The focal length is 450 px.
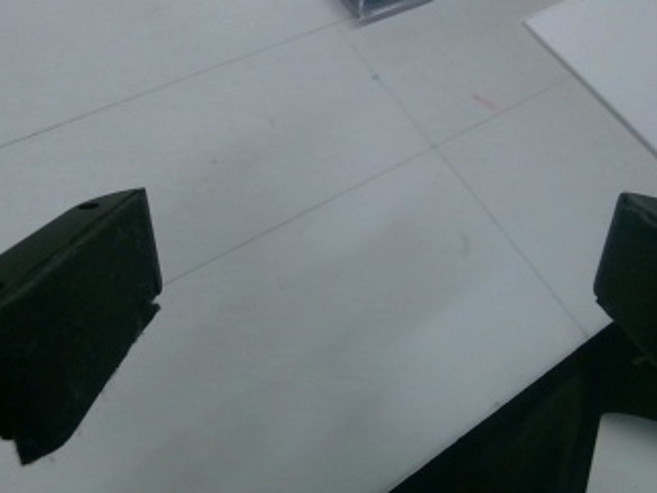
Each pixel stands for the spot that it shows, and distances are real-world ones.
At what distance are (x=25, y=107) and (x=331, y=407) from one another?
19.0cm

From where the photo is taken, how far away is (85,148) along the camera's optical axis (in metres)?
0.200

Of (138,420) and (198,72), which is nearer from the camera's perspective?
(138,420)

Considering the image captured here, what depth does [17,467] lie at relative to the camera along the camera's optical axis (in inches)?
5.89

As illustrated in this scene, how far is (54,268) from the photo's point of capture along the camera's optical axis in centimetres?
6.4

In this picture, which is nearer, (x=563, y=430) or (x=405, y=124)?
(x=563, y=430)

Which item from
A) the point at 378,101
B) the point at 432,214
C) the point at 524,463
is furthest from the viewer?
the point at 378,101

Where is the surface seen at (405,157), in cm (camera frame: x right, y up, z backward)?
(3.6, 4.2, -20.7)

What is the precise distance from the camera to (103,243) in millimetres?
74

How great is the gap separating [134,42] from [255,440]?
7.80 inches

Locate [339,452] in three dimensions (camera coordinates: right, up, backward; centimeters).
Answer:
(0.4, -7.2, -15.5)

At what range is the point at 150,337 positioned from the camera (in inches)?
6.61

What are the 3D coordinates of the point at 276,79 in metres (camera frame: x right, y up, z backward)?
(-0.026, 0.083, -0.222)

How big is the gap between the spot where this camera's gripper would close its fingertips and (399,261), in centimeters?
8.1

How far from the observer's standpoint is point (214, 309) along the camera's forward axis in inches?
6.84

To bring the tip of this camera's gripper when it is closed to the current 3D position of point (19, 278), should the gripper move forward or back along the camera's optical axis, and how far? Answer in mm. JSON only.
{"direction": "back", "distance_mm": 48}

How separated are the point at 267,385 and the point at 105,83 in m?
0.162

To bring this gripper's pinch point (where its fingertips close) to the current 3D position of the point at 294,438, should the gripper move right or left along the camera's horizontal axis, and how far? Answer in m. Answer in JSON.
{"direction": "left", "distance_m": 0.021}

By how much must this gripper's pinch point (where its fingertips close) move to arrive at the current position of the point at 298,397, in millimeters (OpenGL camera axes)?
(-20, -59, -54)

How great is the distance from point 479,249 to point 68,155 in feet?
0.600

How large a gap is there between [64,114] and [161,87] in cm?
4.4

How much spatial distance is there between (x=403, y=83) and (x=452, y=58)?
0.034 m

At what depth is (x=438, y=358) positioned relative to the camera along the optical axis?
0.170m

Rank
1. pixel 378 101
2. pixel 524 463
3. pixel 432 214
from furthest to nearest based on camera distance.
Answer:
pixel 378 101 → pixel 432 214 → pixel 524 463

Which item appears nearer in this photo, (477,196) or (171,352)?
(171,352)

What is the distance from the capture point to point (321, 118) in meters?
0.213

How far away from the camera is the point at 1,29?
0.738ft
